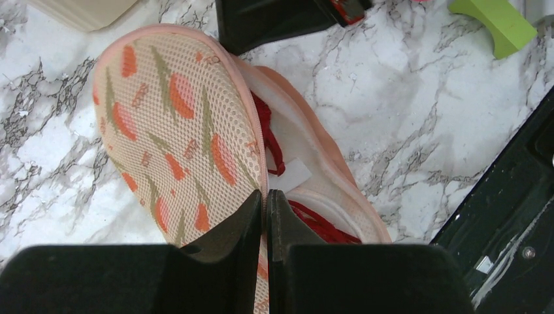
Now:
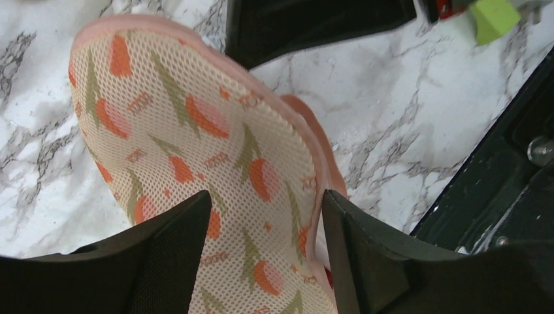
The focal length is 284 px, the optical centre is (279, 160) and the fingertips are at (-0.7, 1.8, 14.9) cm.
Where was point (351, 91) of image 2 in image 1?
[372, 104]
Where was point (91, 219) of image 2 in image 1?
[135, 218]
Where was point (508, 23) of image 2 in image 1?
[525, 38]
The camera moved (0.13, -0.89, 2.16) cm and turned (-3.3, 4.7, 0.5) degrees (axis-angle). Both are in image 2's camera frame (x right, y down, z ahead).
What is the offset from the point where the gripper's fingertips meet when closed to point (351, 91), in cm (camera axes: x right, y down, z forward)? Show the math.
In image 1: (372, 104)
Lens distortion: small
Without the rotation = (372, 104) rotated by (3.3, -4.7, -0.5) degrees = (347, 88)
Shift in x = 347 − 351 = -4 px, too small to triangulate
Estimated depth ≈ 26.3 cm
Right of the camera = (x − centre x) × depth / focal length = (351 − 279) × 26.3 / 284 = 6.7 cm
Down from the camera = (y − centre y) × depth / focal length = (91 − 160) × 26.3 / 284 = -6.4 cm
From the fingertips = (right, down, depth) − fingertips = (6.7, -6.4, 26.3) − (-0.7, 1.8, 14.9) = (7.4, -8.2, 11.4) cm
Would closing now pinch that exact spot? no
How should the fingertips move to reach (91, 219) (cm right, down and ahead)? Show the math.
In image 1: (135, 218)
Lens distortion: small
Without the rotation = (135, 218) rotated by (3.3, -4.7, -0.5) degrees = (107, 205)
Shift in x = 107 − 91 = 16 px
Pixels from centre = 107 − 279 = -172 px
Depth = (focal length × move right − pixels from centre × move ahead) / shift = (284 × 0.13 − (-172) × 2.16) / 16 = (36.92 − (-371.52)) / 16 = 408.44 / 16 = 25.5 cm
Right of the camera ≈ -17.1 cm
Down from the camera ≈ 5.4 cm
From the fingertips = (right, down, depth) − fingertips = (-17.1, 5.4, 25.5) − (-0.7, 1.8, 14.9) = (-16.4, 3.6, 10.6) cm
Would closing now pinch that exact spot? no
